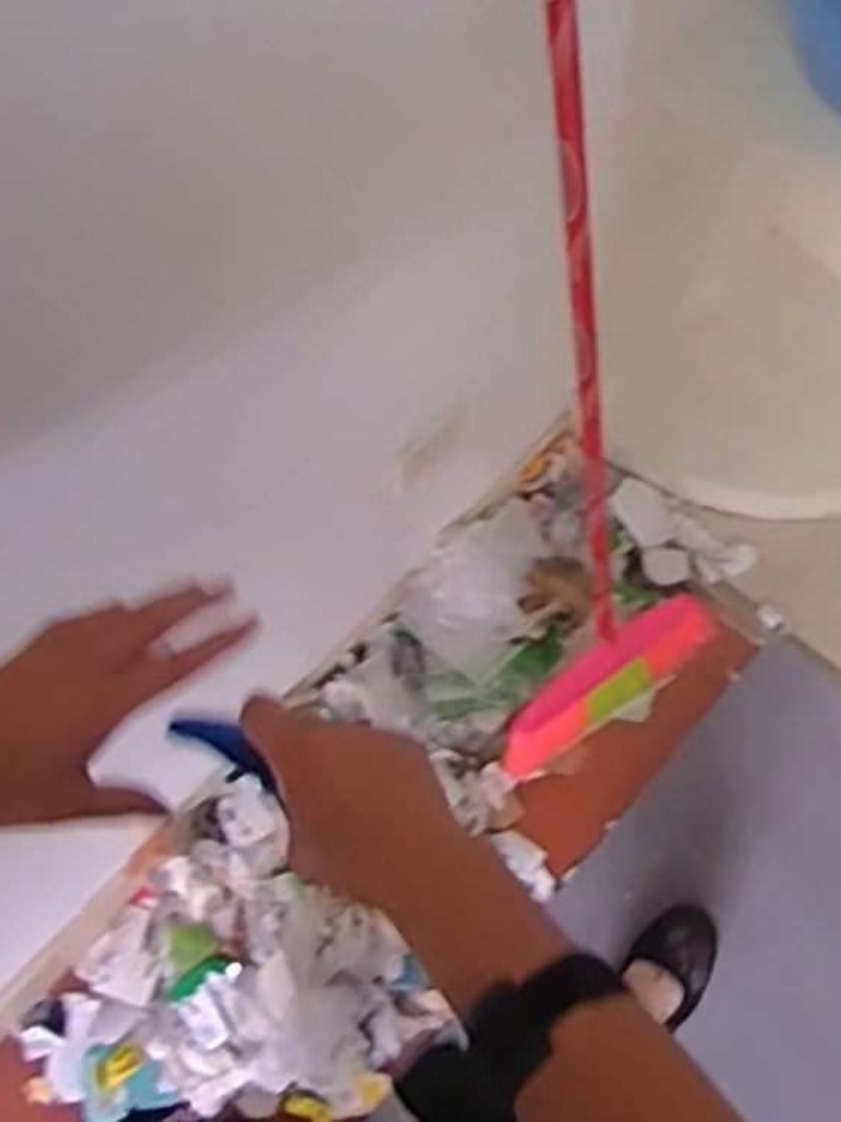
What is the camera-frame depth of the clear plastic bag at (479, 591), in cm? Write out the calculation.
Edge pixels: (526, 506), (427, 649)
Physical size across the line of sight ≈ 23.8 cm
Size in the image = √((526 - 427)² + (649 - 506)²) = 174 px
Focal length ≈ 1110 px
Depth = focal length · physical size / size in the image = 1110 · 23.8 / 174 = 151.8 cm
